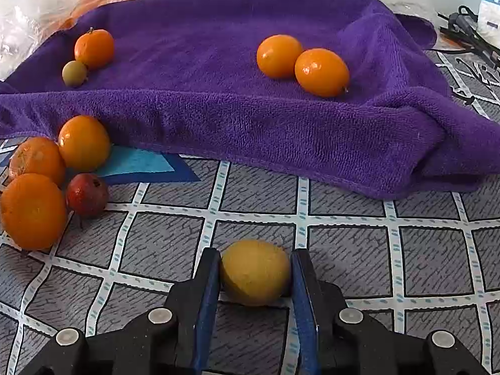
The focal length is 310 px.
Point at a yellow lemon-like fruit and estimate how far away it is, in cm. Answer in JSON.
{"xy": [256, 272], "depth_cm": 10.3}
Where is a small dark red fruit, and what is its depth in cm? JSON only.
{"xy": [87, 194], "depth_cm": 13.9}
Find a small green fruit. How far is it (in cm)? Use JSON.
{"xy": [74, 72], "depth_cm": 22.7}
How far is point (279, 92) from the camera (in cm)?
19.8
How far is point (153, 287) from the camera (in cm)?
12.2
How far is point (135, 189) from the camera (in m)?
0.159
